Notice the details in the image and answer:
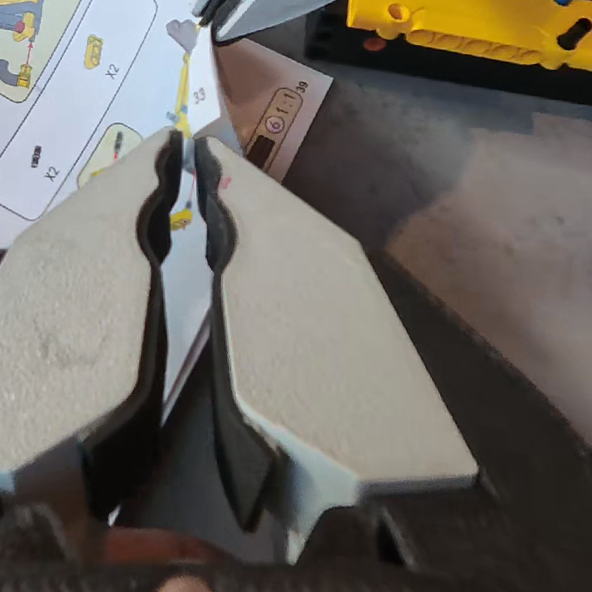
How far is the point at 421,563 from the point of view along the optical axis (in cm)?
6.5

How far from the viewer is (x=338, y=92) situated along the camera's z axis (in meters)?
0.20

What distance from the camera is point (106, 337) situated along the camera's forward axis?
7.9cm

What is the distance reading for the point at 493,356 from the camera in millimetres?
86

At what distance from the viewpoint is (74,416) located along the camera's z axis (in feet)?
0.23

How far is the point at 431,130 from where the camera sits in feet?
0.65
